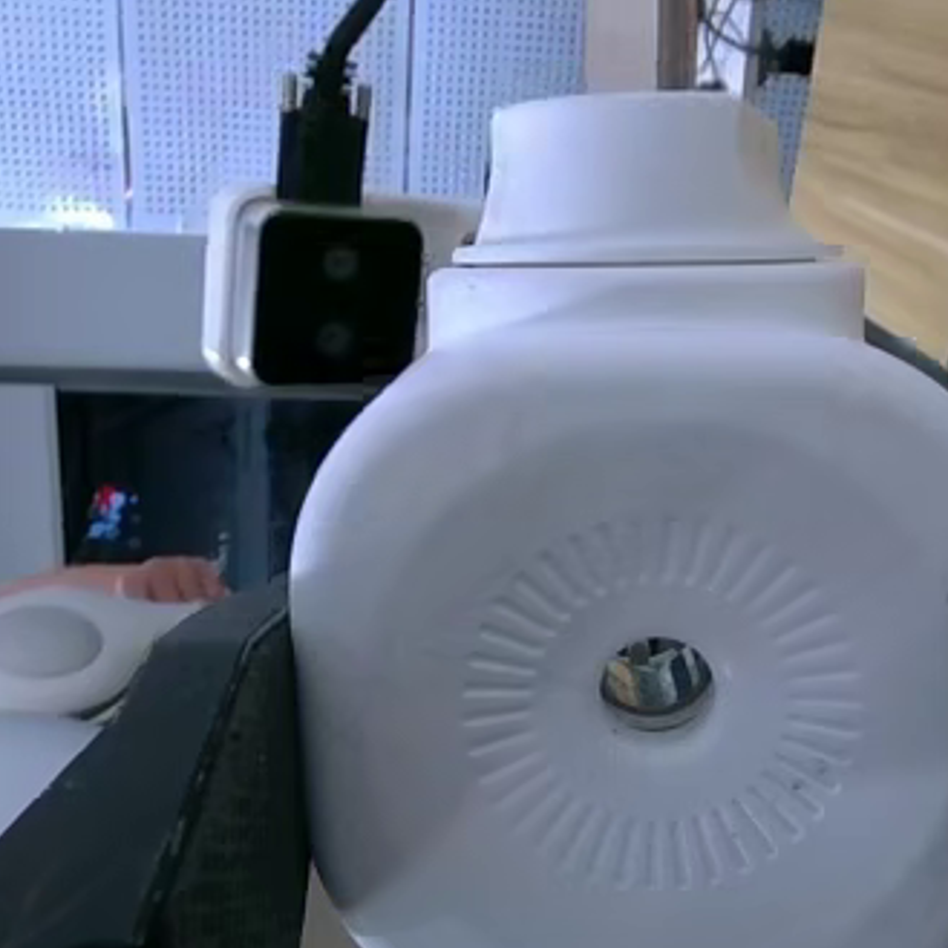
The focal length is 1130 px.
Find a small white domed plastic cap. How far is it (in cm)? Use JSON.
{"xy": [646, 174], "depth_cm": 8.7}
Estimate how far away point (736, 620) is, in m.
0.085
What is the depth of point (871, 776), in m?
0.086
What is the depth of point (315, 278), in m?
0.246
